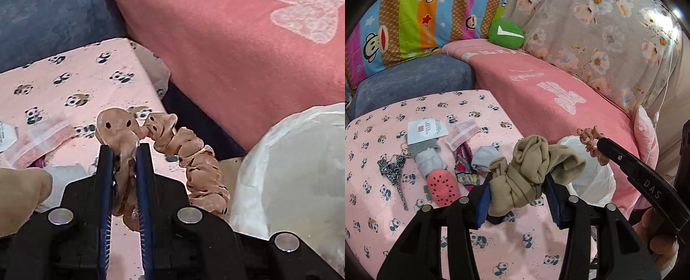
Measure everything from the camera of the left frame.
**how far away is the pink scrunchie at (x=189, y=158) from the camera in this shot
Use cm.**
13.8cm.

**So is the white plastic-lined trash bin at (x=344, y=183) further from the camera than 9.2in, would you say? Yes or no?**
Yes.

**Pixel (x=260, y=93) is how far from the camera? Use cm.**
47.5cm.

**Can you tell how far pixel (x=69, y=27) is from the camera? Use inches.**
29.5in.

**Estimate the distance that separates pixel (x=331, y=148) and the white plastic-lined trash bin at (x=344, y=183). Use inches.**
2.9in.

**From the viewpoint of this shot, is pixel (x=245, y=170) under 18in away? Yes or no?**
Yes.

